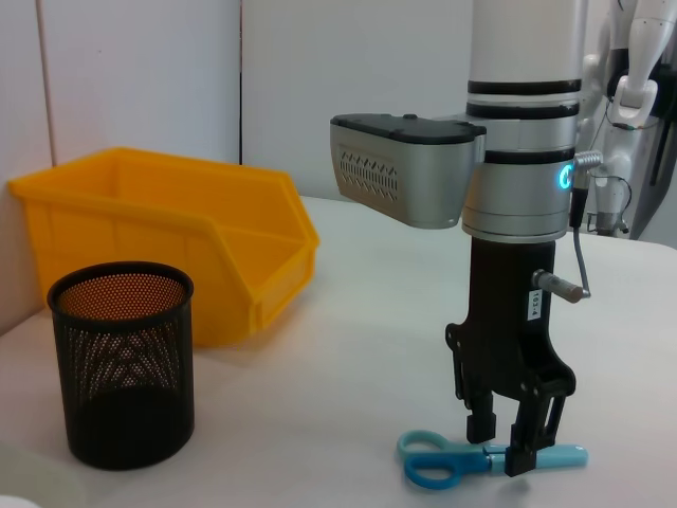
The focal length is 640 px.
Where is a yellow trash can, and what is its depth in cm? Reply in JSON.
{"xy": [159, 233], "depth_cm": 48.5}
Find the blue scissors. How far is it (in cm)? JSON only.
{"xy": [438, 464], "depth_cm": 40.7}
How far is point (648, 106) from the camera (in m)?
1.762
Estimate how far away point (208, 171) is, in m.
0.602
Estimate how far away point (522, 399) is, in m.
0.356
